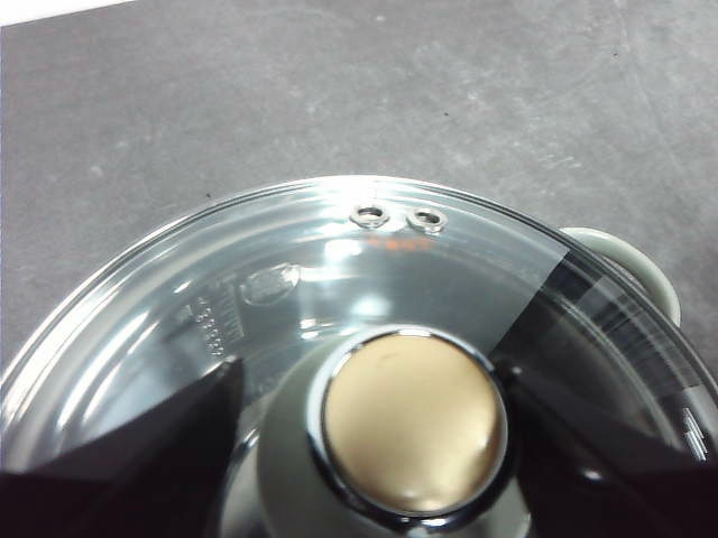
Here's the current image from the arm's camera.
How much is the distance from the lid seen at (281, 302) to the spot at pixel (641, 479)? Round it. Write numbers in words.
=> sixteen centimetres
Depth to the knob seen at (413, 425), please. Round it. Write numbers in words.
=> eleven centimetres
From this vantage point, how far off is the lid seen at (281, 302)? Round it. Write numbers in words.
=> twenty-one centimetres
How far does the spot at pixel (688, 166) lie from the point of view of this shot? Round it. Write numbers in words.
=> forty-six centimetres
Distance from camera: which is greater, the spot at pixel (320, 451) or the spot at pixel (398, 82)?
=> the spot at pixel (398, 82)
